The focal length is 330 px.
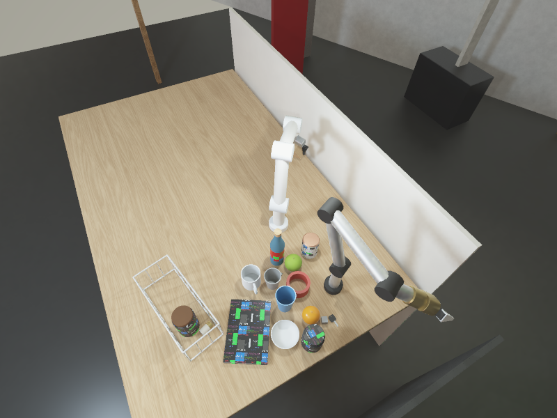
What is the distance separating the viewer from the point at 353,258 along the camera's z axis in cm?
146.3

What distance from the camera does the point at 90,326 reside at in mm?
2055

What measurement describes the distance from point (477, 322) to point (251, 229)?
5.393 feet

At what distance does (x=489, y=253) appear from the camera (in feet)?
7.93

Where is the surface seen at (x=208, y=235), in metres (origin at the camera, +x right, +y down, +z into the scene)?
(-0.326, 0.122, 1.524)

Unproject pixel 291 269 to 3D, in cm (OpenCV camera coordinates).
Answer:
(5.4, 25.4, 138.0)

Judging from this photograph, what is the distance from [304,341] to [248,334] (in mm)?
221

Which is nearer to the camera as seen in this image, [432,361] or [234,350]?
[234,350]

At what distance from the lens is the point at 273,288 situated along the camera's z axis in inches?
53.39

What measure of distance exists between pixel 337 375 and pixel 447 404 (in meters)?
0.62

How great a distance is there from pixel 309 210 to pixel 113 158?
1.12m

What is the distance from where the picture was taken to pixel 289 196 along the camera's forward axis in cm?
167.2

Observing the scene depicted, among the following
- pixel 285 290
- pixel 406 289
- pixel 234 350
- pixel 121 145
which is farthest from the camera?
pixel 121 145

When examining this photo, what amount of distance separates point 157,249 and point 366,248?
956 mm

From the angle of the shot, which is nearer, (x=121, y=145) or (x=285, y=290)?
(x=285, y=290)

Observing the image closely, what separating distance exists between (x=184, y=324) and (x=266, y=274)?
1.205 feet

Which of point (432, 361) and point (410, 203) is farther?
point (432, 361)

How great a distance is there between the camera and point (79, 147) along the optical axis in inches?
73.20

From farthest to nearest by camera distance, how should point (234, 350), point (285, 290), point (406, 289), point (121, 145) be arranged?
point (121, 145) > point (285, 290) > point (234, 350) > point (406, 289)

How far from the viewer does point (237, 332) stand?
1.25m

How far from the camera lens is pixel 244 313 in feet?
4.24

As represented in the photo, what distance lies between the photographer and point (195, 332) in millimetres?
1248

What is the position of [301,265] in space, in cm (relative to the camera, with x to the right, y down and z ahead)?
(10.3, 24.7, 144.0)
